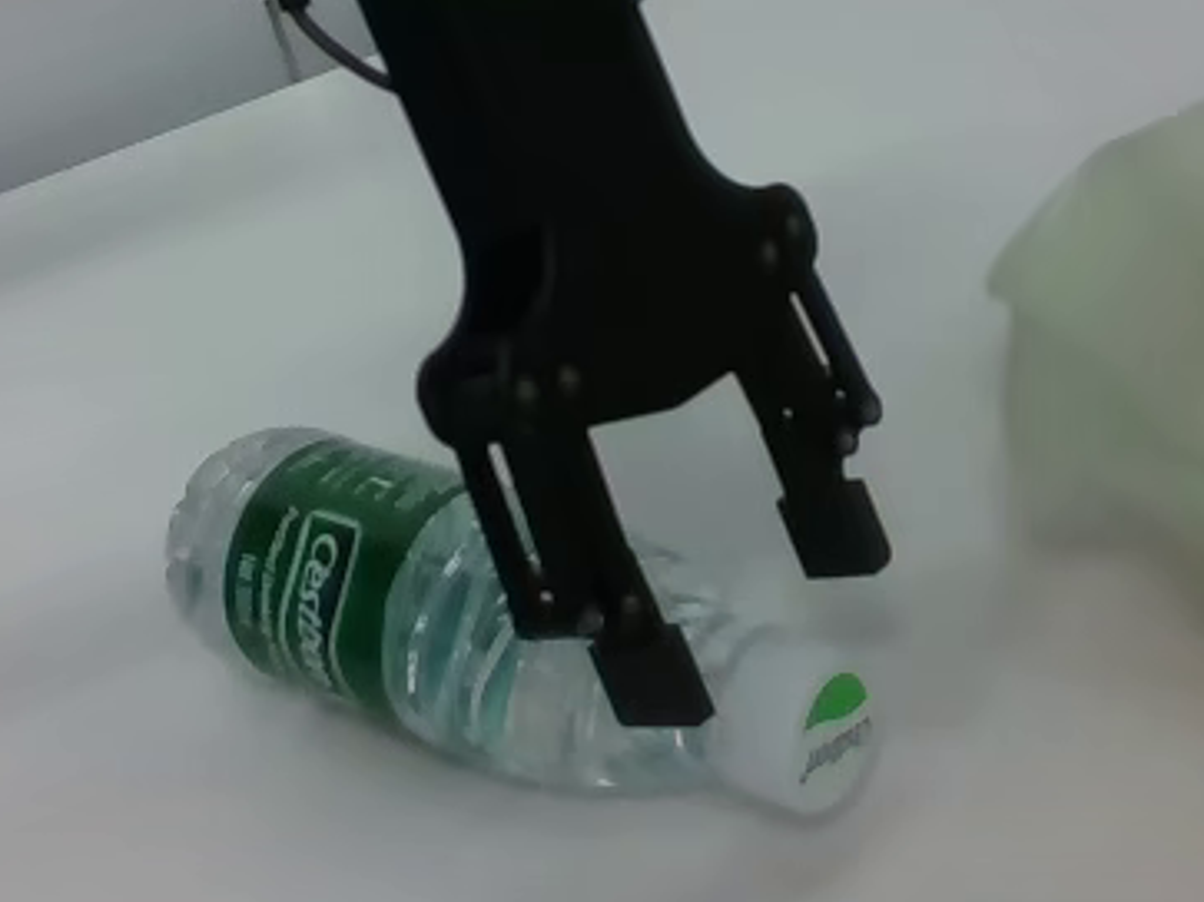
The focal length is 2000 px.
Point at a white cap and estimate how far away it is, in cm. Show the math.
Position in the image: (794, 741)
Edges: (767, 800), (828, 646)
Size in pixels = sqrt((828 - 767)^2 + (800 - 646)^2) = 166 px
Real size ≈ 3.1 cm
Distance from the camera = focal length * real size / size in pixels = 2000 * 3.1 / 166 = 37.3 cm
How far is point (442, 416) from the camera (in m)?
0.354
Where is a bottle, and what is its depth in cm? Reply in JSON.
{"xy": [330, 565], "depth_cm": 44.1}
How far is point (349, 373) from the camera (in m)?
0.628
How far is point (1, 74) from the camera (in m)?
0.845
